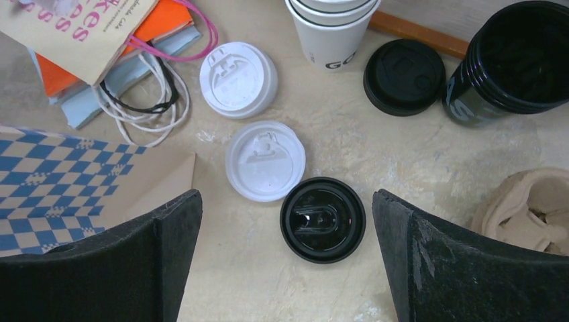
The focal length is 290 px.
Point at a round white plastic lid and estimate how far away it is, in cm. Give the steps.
Position in the image: (265, 162)
Edge pixels: (235, 190), (293, 132)
Apparent size = sqrt((293 - 235)^2 + (190 - 132)^2) = 82 px
Physical size: about 9.4 cm
Depth = focal length * physical size / apparent size = 290 * 9.4 / 82 = 33.2 cm
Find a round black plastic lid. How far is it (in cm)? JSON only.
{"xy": [323, 219], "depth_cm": 29.1}
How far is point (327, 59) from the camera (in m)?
0.315
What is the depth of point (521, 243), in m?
0.280
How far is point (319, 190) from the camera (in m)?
0.297
